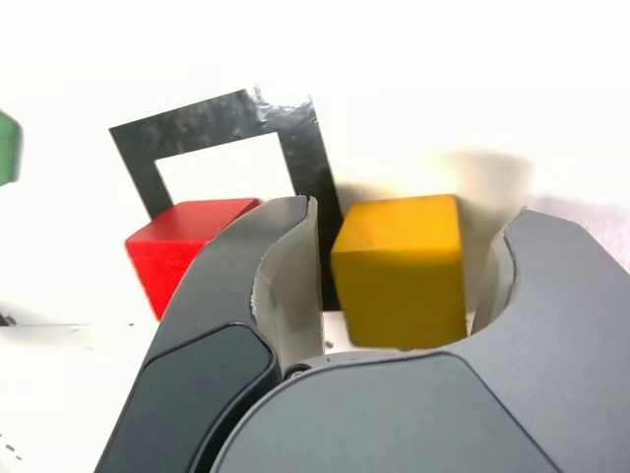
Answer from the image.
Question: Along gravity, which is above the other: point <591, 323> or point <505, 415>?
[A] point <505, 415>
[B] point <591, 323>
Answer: A

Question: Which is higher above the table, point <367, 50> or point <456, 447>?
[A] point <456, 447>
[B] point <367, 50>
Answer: A

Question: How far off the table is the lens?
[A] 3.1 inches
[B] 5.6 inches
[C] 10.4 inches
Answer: B

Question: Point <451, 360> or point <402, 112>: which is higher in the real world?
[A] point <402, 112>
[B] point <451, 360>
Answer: B

